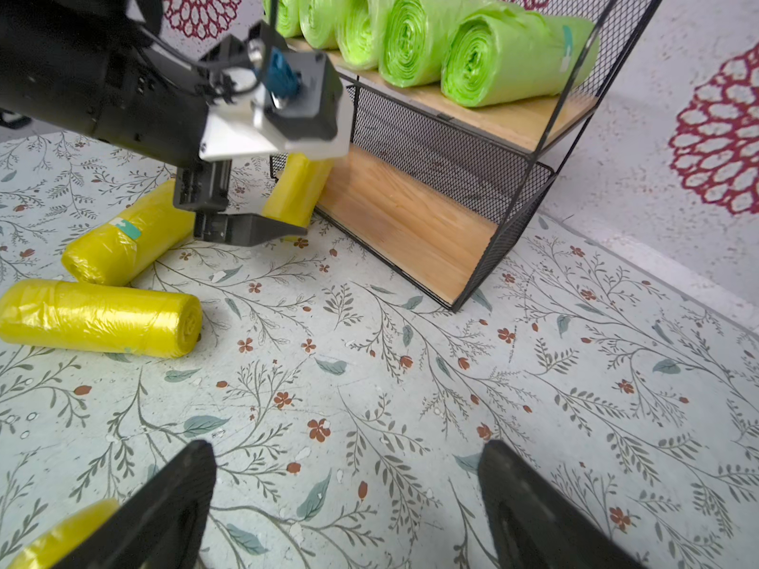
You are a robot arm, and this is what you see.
Question: Which of the gripper's sides, right or left, faces away from the yellow trash-bag roll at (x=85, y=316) from the wrist camera's view?
Answer: Right.

Question: If the photo were rotated 180 degrees, which side would the yellow trash-bag roll end up on, right or left?
Answer: Right.

